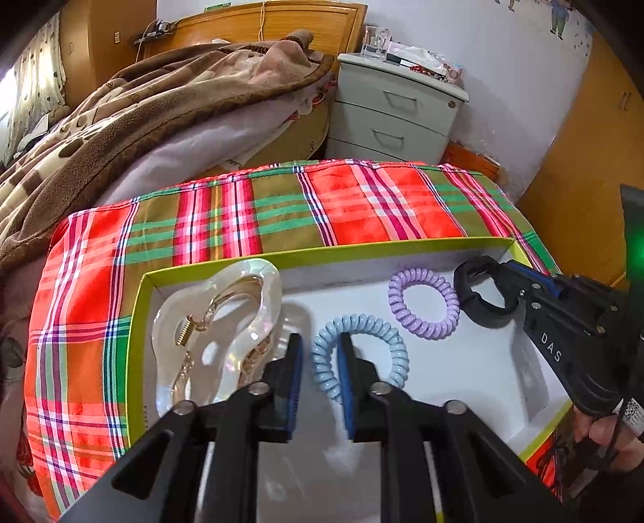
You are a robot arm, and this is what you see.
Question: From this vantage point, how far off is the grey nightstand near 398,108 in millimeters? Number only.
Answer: 591

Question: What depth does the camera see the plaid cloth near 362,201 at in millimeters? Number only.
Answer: 199

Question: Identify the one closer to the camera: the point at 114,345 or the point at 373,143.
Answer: point at 114,345

